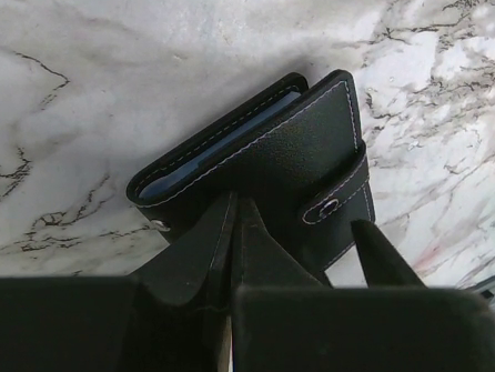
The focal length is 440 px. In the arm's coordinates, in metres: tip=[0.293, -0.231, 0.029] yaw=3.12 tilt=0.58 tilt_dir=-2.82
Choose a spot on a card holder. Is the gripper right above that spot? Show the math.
Card holder: pixel (286, 148)
Spot straight below the gripper: (210, 179)
Gap right in the picture ≈ 0.021 m
Gap up in the picture ≈ 0.017 m
Picture right, in the arm's axes = (cos(yaw), sin(yaw)) = (cos(3.12), sin(3.12)) = (-1.000, 0.022)
Picture up, in the arm's axes = (-sin(yaw), cos(yaw)) = (-0.022, -1.000)
Move = gap right × picture right + gap up × picture up = 0.021 × (-1.000, 0.022) + 0.017 × (-0.022, -1.000) = (-0.021, -0.017) m
Target = tip + move = (0.293, -0.231) + (-0.021, -0.017) = (0.272, -0.248) m
Distance to move = √((-0.021)² + (-0.017)²) = 0.027 m
Lined up (within 0.02 m)? 0.027 ≥ 0.02, so no
